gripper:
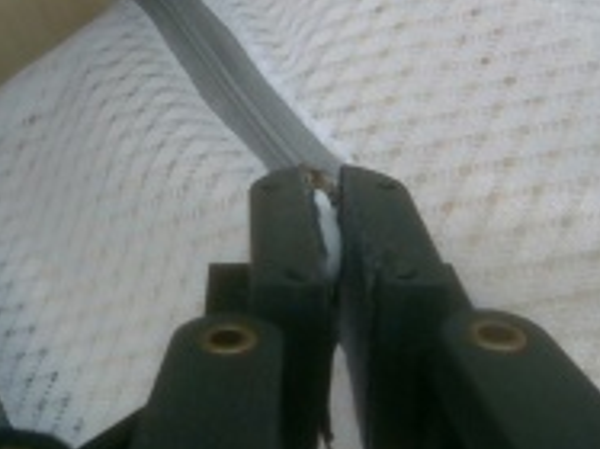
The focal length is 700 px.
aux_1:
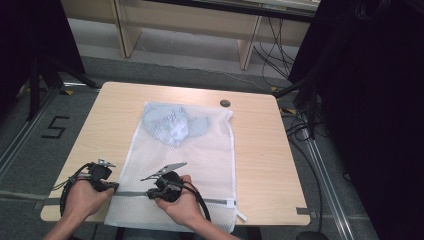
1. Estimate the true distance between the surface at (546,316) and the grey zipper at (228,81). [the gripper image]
~9.4 cm
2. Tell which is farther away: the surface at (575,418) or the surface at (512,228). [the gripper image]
the surface at (512,228)
